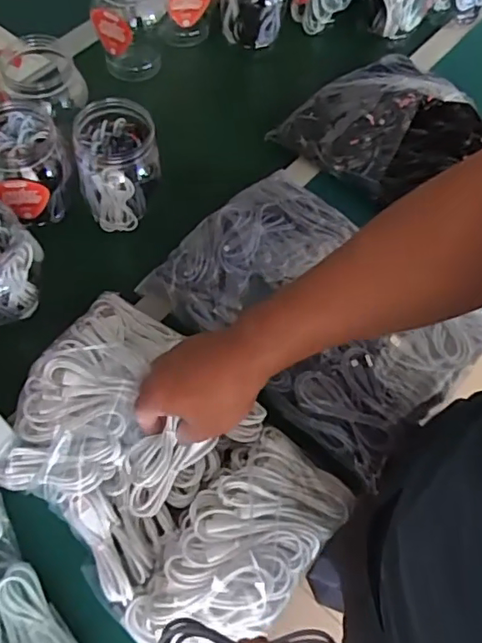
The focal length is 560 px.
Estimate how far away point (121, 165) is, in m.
0.66
